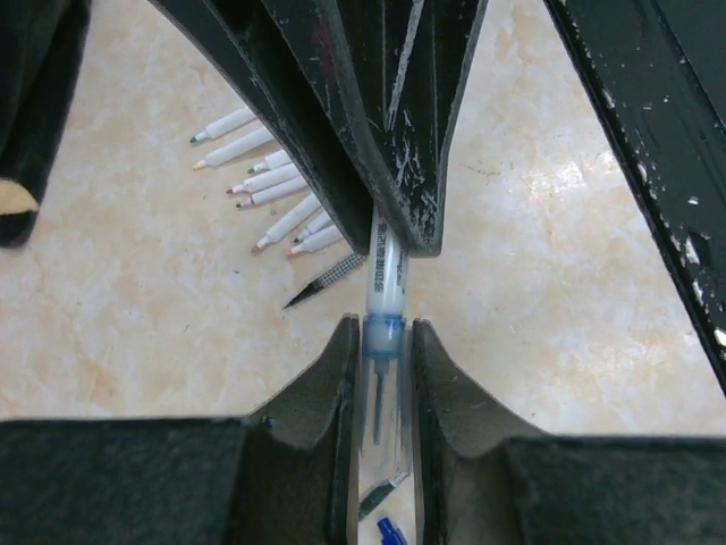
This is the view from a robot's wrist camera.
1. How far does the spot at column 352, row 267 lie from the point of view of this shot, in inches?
Roughly 14.5 inches from the viewpoint.
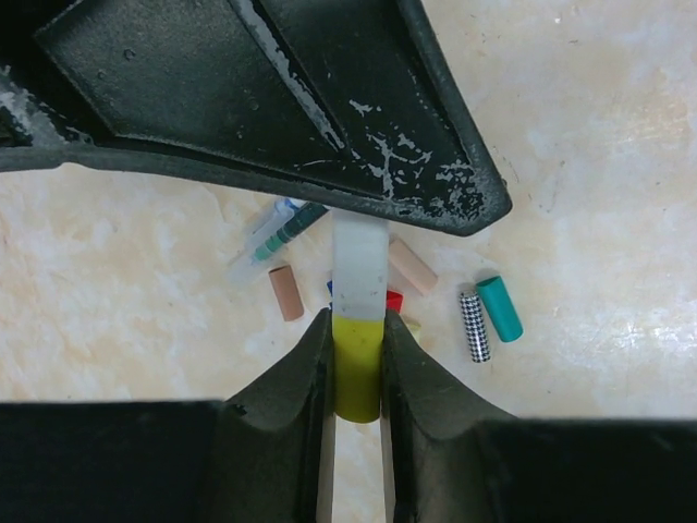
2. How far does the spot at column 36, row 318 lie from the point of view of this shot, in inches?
Roughly 15.1 inches from the viewpoint.
